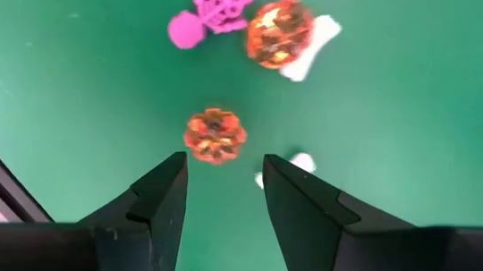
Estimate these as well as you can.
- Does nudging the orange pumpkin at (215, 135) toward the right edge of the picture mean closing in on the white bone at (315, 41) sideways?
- Yes
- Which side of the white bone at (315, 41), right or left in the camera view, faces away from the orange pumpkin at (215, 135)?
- Right
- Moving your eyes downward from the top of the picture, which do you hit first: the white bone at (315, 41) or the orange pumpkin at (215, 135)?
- The white bone
